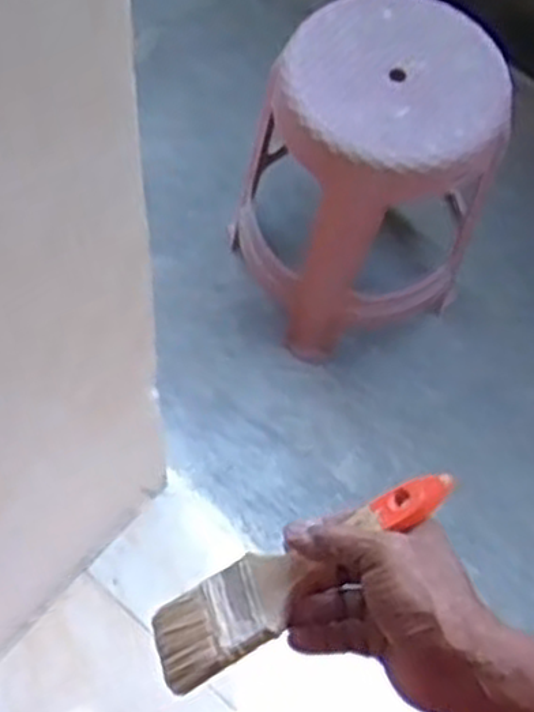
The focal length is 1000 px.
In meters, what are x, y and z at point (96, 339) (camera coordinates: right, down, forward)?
(-0.172, -0.016, 0.999)

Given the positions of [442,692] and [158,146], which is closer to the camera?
[442,692]

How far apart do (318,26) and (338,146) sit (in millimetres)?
207

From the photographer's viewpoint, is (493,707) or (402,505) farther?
(402,505)

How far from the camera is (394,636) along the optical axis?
0.53m

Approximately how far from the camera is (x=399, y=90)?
135.1 centimetres

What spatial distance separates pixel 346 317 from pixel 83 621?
600mm

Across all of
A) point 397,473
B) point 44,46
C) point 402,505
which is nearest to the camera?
point 402,505

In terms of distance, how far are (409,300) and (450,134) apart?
39.0cm

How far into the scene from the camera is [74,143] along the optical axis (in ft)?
2.40

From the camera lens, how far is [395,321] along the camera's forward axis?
1674 millimetres

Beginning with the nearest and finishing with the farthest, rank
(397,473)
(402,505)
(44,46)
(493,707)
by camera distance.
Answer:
(493,707)
(402,505)
(44,46)
(397,473)

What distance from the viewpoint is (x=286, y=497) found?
1552 mm

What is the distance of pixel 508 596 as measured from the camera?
149.7 centimetres

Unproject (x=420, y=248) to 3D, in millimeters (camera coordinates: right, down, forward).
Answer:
(251, -176, 1675)

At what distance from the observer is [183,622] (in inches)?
24.04

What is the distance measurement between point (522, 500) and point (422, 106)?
2.041 feet

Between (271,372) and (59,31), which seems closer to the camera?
(59,31)

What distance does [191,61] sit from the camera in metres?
1.97

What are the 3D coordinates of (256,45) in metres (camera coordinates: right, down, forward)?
(-0.022, -0.601, 1.978)

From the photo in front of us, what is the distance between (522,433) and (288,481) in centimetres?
38.0

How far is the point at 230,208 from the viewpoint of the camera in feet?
5.88

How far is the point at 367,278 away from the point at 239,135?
16.70 inches
